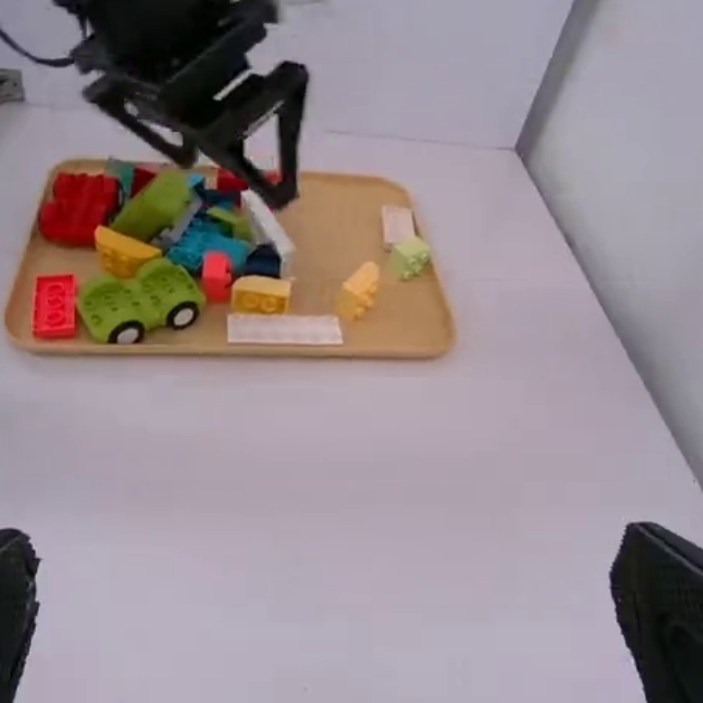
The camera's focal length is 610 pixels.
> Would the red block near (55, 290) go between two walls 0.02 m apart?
No
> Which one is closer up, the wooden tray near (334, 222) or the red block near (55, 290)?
red block
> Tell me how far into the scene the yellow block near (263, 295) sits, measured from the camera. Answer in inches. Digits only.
20.3
